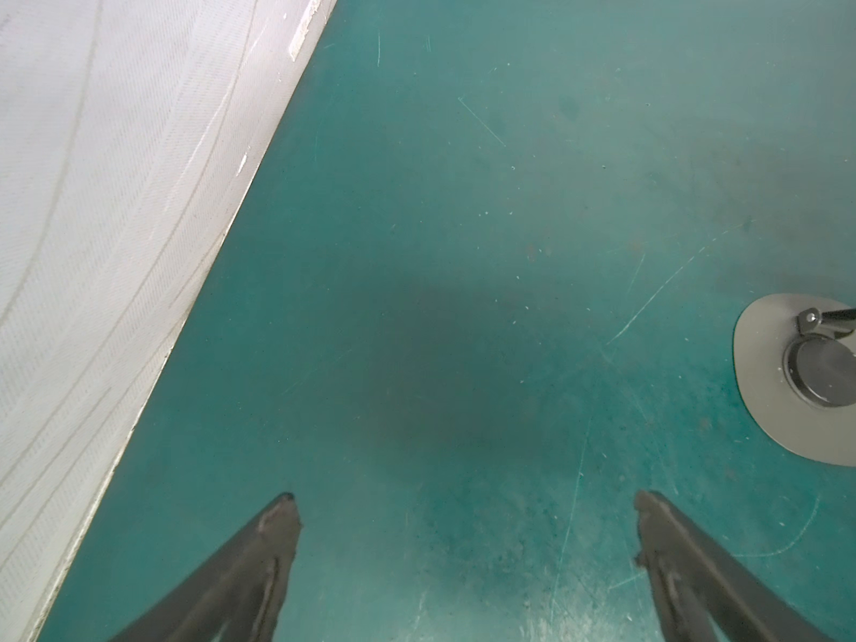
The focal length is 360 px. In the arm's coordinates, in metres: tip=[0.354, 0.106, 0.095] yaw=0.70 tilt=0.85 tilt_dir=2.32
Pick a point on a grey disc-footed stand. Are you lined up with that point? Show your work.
Grey disc-footed stand: at (825, 359)
Spot straight below the gripper: (474, 498)
Gap right in the picture ~ 0.182 m
Gap up in the picture ~ 0.060 m
Picture right, in the arm's axes = (cos(yaw), sin(yaw)) = (cos(0.70), sin(0.70)) = (0.765, 0.644)
Picture up, in the arm's axes = (-sin(yaw), cos(yaw)) = (-0.644, 0.765)
Move = gap right * picture right + gap up * picture up = 0.182 * (0.765, 0.644) + 0.060 * (-0.644, 0.765) = (0.101, 0.163) m
New position = tip + move = (0.354, 0.106) + (0.101, 0.163) = (0.455, 0.269) m
Distance to move = sqrt(0.101**2 + 0.163**2) = 0.192 m
Lined up (within 0.02 m)? 0.192 >= 0.02, so no
